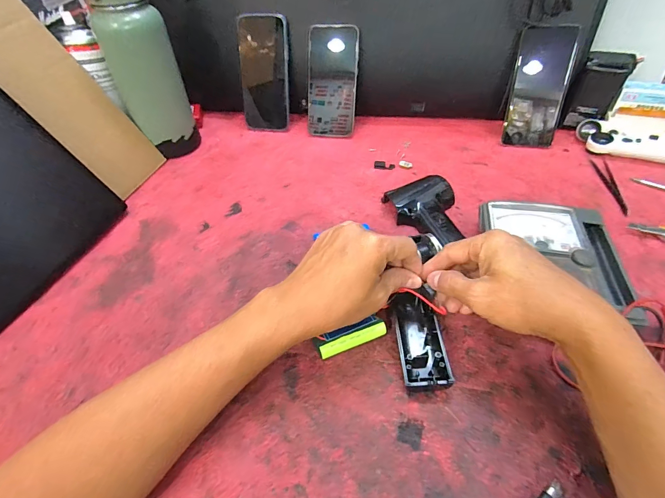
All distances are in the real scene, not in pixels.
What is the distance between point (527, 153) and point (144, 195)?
56.2 centimetres

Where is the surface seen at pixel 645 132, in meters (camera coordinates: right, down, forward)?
(0.445, -0.166, 0.502)

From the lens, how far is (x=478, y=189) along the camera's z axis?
0.479 metres

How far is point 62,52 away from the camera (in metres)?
0.451

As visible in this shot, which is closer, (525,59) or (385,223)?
(385,223)

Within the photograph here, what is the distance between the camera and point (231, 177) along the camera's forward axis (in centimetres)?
51.8

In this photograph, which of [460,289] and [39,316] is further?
[39,316]

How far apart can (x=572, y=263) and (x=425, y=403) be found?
0.641 feet

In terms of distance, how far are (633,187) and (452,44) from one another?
32.8 cm

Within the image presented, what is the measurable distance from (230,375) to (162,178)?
38.2cm

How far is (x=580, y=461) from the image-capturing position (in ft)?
0.847

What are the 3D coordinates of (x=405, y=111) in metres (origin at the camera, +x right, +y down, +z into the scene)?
(0.130, -0.246, 0.632)

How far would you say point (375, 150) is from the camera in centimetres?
56.3

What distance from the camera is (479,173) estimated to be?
50.2 centimetres

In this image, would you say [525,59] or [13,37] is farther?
[525,59]

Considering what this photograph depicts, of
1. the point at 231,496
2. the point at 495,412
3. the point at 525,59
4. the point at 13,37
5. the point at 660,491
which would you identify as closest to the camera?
the point at 660,491

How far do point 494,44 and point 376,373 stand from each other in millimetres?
506

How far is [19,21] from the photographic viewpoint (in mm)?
422

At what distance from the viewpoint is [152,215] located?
0.472m

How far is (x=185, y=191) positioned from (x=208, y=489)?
0.375 metres

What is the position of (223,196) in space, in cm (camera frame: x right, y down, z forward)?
(-15.1, -7.2, 48.7)

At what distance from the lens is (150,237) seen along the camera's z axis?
0.443m

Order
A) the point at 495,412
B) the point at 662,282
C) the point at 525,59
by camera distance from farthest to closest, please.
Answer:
the point at 525,59 > the point at 662,282 > the point at 495,412
